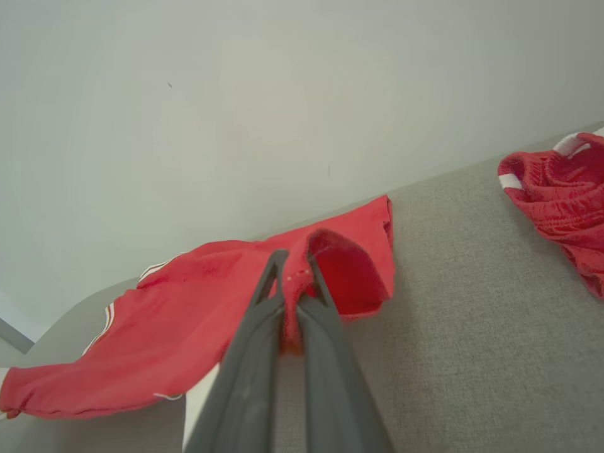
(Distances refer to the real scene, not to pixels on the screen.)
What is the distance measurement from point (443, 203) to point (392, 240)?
60mm

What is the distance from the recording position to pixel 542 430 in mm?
132

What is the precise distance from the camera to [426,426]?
0.150m

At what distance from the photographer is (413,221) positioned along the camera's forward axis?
0.280 meters

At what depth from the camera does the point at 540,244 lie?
204 millimetres

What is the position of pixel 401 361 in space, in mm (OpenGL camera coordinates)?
(58, -79, -181)

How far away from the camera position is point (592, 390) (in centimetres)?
13.4

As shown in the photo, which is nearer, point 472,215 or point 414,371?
point 414,371

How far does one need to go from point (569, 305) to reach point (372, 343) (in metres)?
0.112

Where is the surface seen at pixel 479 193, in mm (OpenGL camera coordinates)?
(156, 29, -271)

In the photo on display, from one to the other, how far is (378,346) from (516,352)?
0.242 feet

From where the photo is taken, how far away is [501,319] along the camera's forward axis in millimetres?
177

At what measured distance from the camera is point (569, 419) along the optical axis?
5.16 inches

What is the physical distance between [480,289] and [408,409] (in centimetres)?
8.9

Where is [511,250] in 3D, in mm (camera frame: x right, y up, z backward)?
(143, -17, -211)

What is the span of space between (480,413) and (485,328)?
0.157ft

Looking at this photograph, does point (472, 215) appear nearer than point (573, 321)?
No

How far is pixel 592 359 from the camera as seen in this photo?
0.143m

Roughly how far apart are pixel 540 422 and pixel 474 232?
135 millimetres

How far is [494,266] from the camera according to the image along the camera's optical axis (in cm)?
20.7
